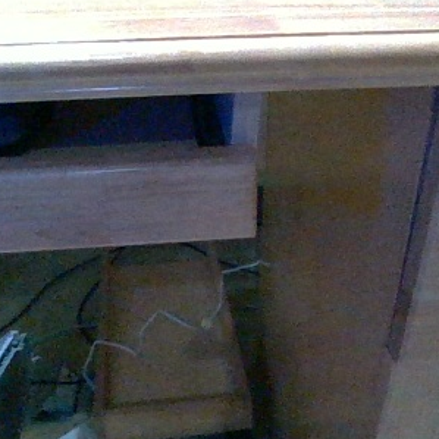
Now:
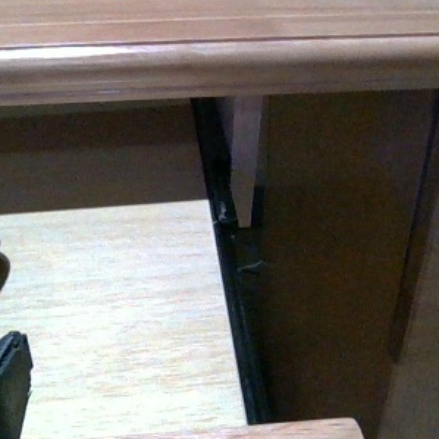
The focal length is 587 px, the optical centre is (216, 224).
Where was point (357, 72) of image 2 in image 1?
[356, 69]
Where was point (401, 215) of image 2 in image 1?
[400, 213]
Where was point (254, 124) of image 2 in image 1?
[253, 121]
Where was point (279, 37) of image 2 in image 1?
[279, 34]
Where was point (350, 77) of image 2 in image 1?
[349, 74]
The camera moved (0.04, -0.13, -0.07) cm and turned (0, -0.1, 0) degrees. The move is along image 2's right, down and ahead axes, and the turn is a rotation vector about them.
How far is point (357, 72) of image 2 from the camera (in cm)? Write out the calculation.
Same point in image 1: (356, 69)
Lens distortion: small
Without the rotation = (356, 69) rotated by (0, 0.1, 0) degrees = (357, 69)
Shift in y = 69 - 72 = -3 px, too small to triangulate
Depth: about 26.8 cm
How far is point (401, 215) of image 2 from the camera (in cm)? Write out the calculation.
Same point in image 1: (400, 213)
Lens distortion: small
Without the rotation = (400, 213) rotated by (0, 0.1, 0) degrees = (401, 213)
Shift in y = 213 - 215 = -2 px, too small to triangulate
Depth: about 36.3 cm
